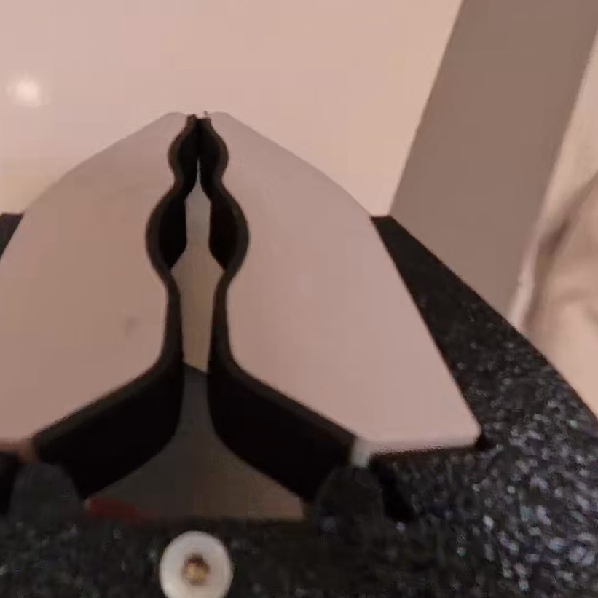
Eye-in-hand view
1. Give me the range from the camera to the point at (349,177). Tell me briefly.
Measured from the camera, the point at (349,177) is 16.9 centimeters away.
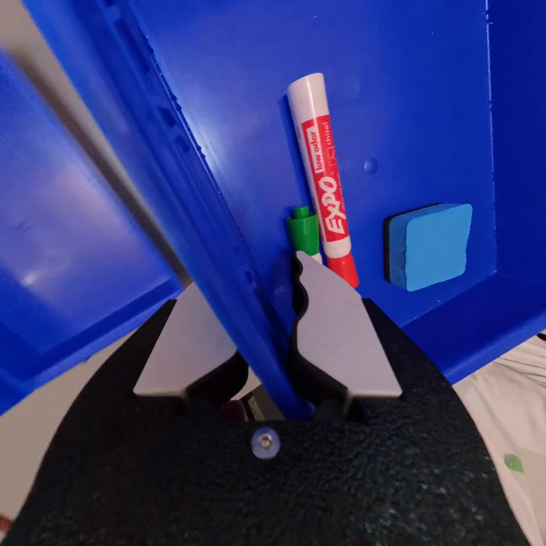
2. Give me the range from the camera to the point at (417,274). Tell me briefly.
Measured from the camera, the point at (417,274) is 16.1 centimeters away.
